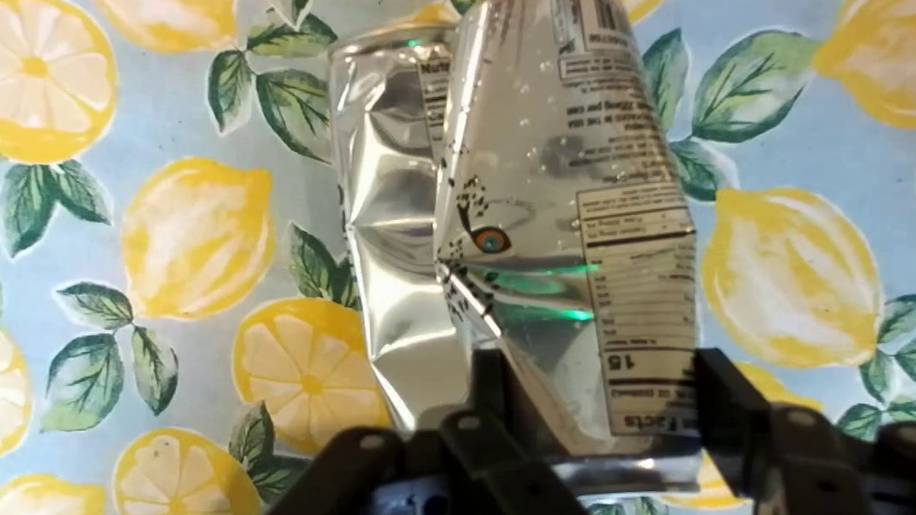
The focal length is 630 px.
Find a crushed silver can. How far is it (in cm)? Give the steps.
Pixel: (563, 219)
Endpoints: (436, 248), (693, 241)
Size in the image = √((693 - 436)² + (248 - 241)²) = 257 px
Actual size ≈ 6.6 cm
Depth = focal length · actual size / size in the image = 630 · 6.6 / 257 = 16.2 cm
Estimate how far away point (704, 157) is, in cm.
26.1
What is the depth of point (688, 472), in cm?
14.8
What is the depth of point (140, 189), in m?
0.284
